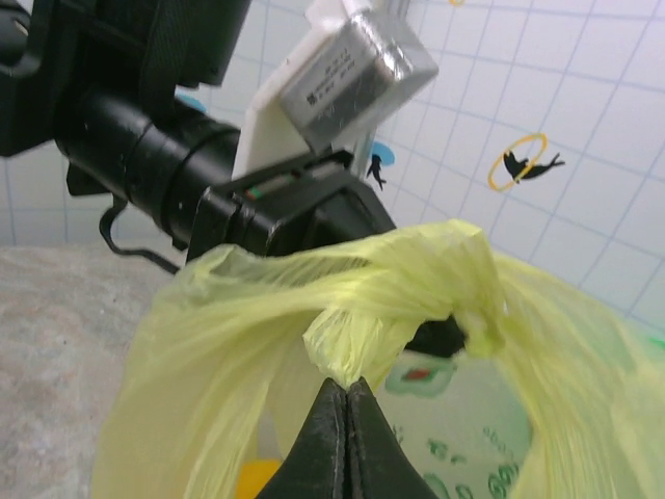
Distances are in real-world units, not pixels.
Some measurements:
Operator: Determine the distance from the spot at pixel (247, 215) to the spot at pixel (476, 183).
Robot: 61.5 cm.
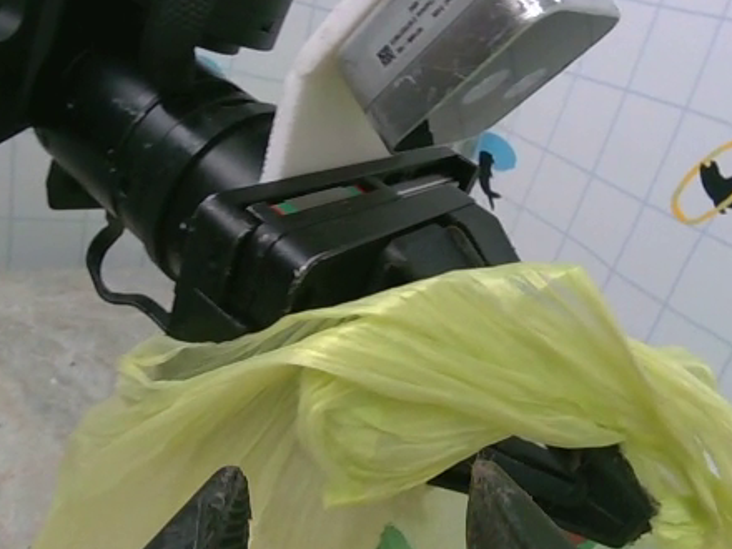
Operator: Determine the distance from the spot at pixel (84, 0) to the spot at pixel (381, 180).
Robot: 10.2 cm.
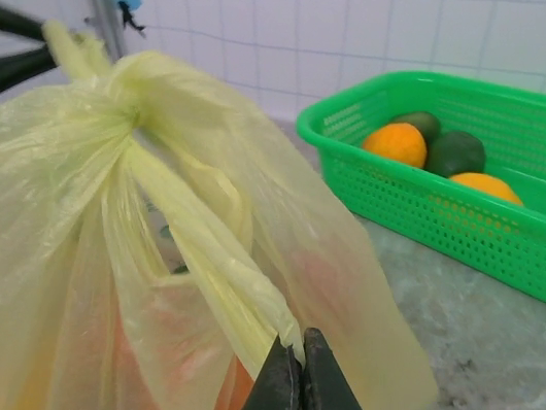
Operator: Determine the distance from the spot at pixel (483, 325) to the spot at pixel (296, 395).
Robot: 30.7 cm.
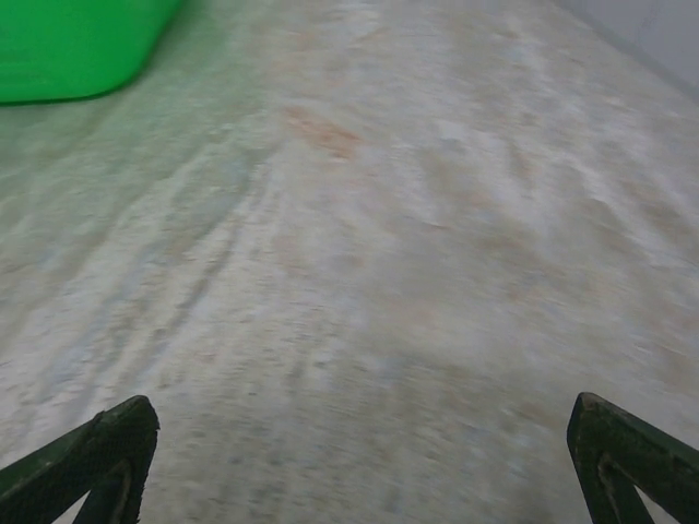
Operator: Determine the distance from the spot at pixel (520, 271) to the spot at pixel (484, 137).
Robot: 7.9 cm.
